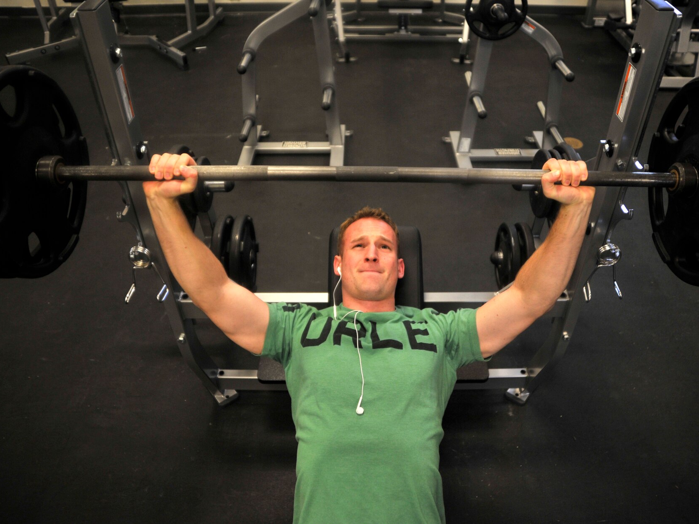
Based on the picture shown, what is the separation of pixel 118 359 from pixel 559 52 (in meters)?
2.55

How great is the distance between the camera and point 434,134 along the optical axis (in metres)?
3.53

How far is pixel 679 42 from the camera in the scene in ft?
12.6

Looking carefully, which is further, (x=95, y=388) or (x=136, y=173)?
(x=95, y=388)

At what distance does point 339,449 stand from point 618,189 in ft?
3.37

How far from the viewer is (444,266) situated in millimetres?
2609

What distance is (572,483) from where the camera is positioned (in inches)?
70.9

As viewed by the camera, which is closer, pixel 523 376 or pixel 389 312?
pixel 389 312

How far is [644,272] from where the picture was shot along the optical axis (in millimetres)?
2536

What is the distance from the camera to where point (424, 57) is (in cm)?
451

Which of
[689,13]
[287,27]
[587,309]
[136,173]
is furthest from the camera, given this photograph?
[287,27]

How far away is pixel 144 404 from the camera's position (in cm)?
208

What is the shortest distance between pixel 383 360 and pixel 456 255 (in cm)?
135

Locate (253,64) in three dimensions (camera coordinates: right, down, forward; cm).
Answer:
(-53, -109, 300)

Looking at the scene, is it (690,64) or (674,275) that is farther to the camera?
(690,64)

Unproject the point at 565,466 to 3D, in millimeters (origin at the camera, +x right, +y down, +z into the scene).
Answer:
(746, 706, 1846)

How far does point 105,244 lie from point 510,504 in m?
2.23

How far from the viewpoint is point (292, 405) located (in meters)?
1.46

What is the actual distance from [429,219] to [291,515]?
1656 millimetres

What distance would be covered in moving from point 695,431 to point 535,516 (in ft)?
2.32

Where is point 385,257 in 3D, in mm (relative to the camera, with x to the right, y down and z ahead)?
(107, -15, 1617)

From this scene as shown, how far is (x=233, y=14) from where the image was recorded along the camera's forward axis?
17.2 ft

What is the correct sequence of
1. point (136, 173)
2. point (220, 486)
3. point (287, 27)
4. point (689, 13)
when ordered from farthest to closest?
point (287, 27)
point (689, 13)
point (220, 486)
point (136, 173)
